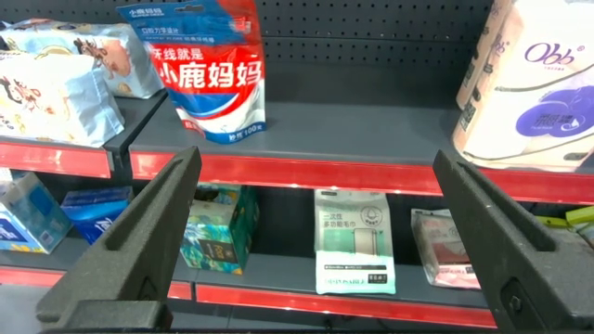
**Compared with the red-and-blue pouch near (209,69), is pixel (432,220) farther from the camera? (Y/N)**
Y

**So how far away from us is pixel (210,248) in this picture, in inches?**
Pixel (210,248) has a depth from the camera of 24.2 inches.

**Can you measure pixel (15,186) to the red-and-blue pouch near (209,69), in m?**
The real-world distance between pixel (15,186) and the red-and-blue pouch near (209,69) is approximately 0.559 meters.

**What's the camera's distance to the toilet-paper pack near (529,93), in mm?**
The toilet-paper pack near (529,93) is at a depth of 318 millimeters.

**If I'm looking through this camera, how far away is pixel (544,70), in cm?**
The distance between the lens and pixel (544,70) is 30.1 centimeters.

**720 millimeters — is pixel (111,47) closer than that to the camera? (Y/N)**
Y

